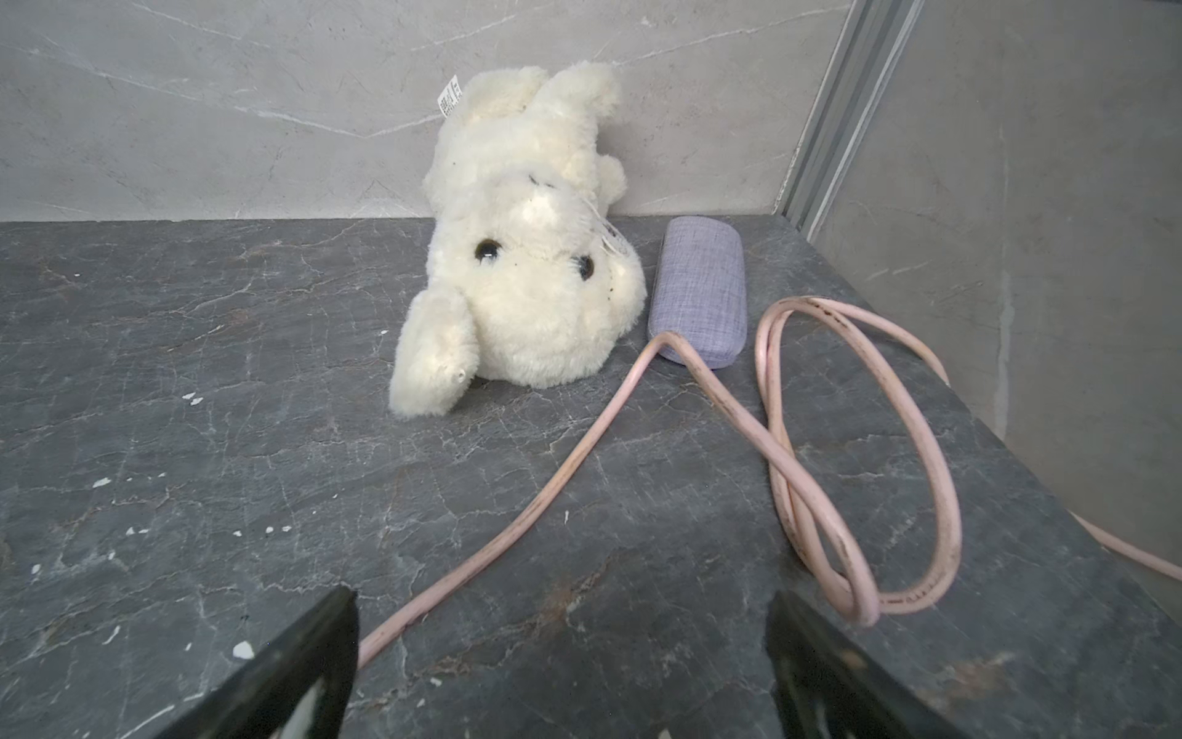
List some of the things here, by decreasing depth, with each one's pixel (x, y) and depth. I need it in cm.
- purple fabric case: [699, 295]; 26.5 cm
- white plush toy: [529, 283]; 20.8 cm

